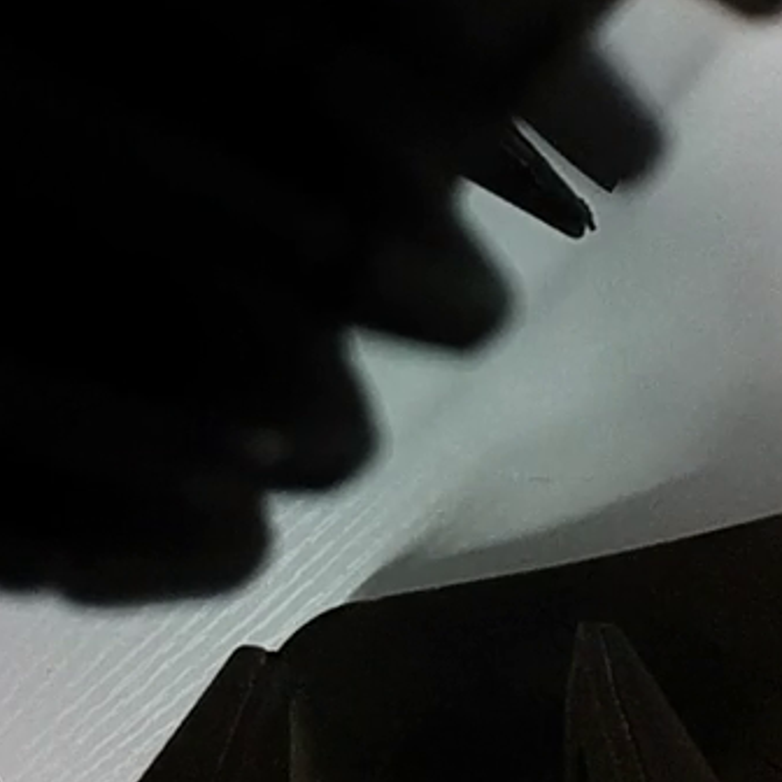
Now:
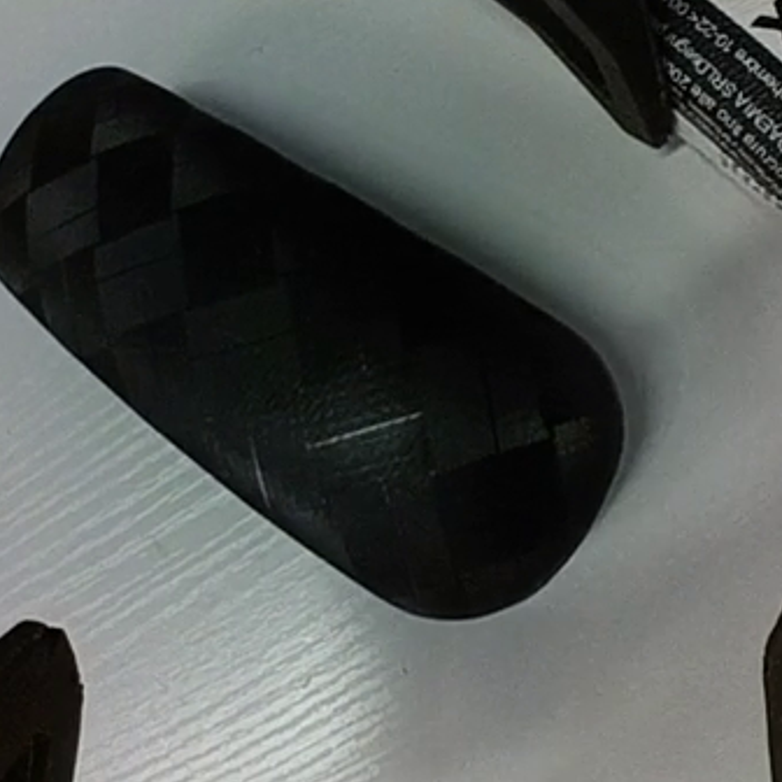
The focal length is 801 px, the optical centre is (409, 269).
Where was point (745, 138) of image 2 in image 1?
moved
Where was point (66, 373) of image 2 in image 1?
hidden
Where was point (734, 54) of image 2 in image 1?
moved
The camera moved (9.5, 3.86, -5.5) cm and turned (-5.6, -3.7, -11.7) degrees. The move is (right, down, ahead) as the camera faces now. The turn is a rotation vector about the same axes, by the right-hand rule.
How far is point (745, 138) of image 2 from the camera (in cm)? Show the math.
Same point in image 1: it moved, so can't triangulate
Estimated depth ≈ 14.6 cm
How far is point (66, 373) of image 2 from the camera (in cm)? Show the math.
Same point in image 1: hidden, so can't triangulate
Estimated depth ≈ 19.4 cm
